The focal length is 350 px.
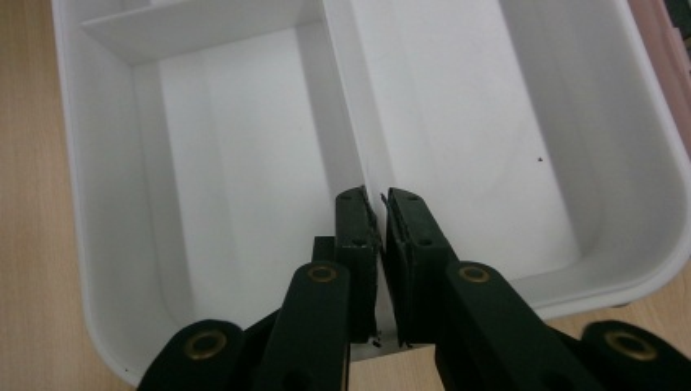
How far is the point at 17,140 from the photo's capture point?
25.0 cm

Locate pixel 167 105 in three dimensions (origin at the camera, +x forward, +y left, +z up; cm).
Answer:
(19.2, 9.7, 5.0)

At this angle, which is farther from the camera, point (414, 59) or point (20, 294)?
point (20, 294)

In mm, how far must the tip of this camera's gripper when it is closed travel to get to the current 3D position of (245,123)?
108

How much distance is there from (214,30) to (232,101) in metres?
0.037

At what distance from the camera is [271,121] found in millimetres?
186

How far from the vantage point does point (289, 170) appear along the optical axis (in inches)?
7.09

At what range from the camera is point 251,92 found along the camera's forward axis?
0.621ft

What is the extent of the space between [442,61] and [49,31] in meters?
0.293

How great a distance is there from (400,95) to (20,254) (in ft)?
0.884

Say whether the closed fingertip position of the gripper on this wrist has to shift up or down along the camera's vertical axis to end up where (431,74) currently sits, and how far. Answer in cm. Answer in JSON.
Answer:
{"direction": "up", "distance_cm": 7.2}

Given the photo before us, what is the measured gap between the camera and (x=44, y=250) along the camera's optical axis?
24.0 centimetres

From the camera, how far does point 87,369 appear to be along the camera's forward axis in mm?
230

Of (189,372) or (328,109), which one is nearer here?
(189,372)

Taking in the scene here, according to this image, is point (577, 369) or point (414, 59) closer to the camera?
point (577, 369)

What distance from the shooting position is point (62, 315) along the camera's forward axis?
23.4 centimetres

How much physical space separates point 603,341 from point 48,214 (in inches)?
12.24

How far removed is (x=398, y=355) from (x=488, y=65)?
0.206 m

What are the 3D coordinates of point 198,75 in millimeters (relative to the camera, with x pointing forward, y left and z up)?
(193, 80, 66)

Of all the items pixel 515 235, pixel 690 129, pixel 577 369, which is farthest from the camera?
pixel 690 129

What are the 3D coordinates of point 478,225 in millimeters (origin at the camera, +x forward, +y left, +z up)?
(170, -65, -14)

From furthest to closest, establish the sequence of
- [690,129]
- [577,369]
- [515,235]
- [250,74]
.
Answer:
[690,129] → [250,74] → [515,235] → [577,369]

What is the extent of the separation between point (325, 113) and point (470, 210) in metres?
0.088

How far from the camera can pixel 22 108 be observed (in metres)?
0.254

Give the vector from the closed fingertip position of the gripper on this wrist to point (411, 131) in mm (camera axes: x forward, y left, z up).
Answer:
(69, -26, 42)

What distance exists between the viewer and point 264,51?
0.192 m

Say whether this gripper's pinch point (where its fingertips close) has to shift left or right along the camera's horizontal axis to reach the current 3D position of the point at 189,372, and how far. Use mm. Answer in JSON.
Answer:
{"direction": "left", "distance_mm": 31}
